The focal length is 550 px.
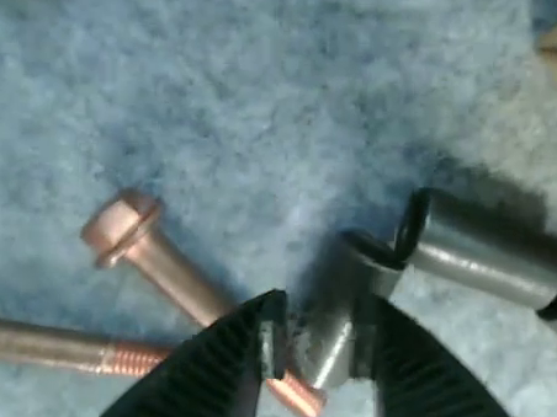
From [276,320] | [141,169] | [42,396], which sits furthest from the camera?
[42,396]

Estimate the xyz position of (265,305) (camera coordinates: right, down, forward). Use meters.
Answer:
(-0.003, 0.020, 0.116)

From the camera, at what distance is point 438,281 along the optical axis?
0.450ft

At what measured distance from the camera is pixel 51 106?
13.1cm

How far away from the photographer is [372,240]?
0.132m

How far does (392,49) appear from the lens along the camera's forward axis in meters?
0.119

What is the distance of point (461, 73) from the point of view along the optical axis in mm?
120

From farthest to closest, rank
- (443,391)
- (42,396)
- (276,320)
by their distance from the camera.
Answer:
(42,396) → (276,320) → (443,391)

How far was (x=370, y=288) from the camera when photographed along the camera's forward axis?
0.414ft

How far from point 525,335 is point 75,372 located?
12.0cm

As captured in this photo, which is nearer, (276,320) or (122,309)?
(276,320)

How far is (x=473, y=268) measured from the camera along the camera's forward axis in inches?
4.70

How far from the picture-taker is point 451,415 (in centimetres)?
8.6

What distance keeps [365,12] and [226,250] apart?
65mm

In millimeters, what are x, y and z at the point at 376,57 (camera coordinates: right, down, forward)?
(21, -33, 120)

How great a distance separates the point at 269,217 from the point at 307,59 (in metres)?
0.038

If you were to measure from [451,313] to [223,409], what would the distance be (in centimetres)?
7.1

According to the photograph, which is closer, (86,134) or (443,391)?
(443,391)

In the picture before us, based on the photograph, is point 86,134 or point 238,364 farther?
point 86,134

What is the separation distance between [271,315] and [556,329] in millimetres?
67

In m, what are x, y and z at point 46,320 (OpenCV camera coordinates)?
(-0.060, 0.029, 0.151)

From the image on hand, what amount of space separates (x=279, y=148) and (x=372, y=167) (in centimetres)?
2.2

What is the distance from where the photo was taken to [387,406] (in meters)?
0.090
